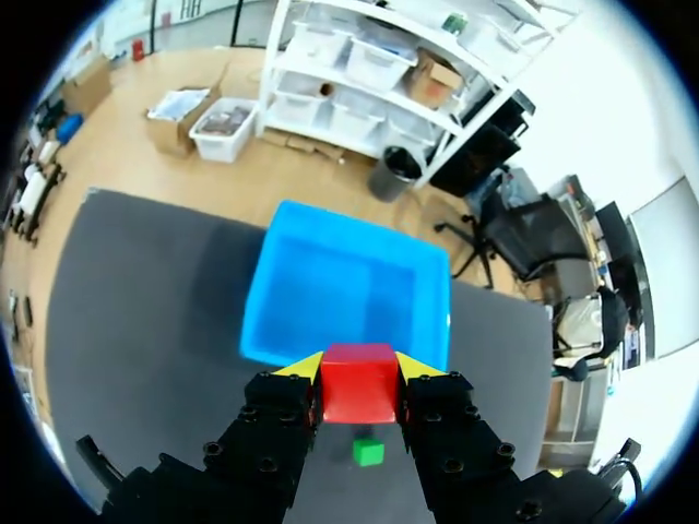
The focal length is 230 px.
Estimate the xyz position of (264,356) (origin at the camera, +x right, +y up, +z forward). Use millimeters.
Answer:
(-84, -79, 182)

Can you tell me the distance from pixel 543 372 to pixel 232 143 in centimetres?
158.3

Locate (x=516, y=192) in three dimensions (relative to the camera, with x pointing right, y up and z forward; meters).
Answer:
(1.168, 0.557, 1.368)

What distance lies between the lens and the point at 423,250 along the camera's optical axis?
29.6 centimetres

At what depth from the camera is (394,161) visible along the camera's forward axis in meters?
1.24

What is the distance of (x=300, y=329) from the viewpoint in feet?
0.88

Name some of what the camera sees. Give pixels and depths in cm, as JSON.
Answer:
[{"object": "red cube", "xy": [358, 391], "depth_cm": 10.3}]

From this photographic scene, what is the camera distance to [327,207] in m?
1.22

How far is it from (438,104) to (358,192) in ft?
2.31

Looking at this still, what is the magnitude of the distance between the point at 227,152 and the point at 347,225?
117.9 cm

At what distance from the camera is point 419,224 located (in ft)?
4.71

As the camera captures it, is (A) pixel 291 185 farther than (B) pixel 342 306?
Yes

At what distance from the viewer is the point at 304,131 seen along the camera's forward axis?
1.14 metres

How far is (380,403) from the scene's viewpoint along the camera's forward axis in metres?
0.10

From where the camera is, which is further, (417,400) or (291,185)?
(291,185)

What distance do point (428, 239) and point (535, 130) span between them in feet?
4.47

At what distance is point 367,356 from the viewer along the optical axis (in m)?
0.11

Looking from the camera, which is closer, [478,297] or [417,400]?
[417,400]
